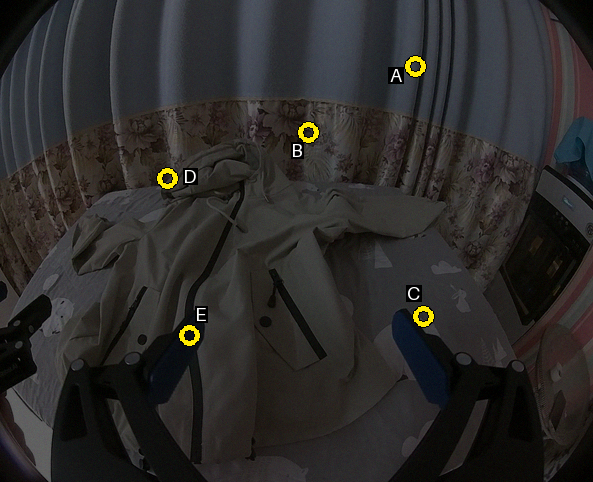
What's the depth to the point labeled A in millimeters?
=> approx. 442 millimeters
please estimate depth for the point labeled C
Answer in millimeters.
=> approx. 294 millimeters
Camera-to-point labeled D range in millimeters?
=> approx. 720 millimeters
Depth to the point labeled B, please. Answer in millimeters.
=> approx. 666 millimeters
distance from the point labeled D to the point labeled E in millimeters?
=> approx. 813 millimeters
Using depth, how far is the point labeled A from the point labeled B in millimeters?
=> approx. 413 millimeters
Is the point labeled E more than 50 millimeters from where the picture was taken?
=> yes
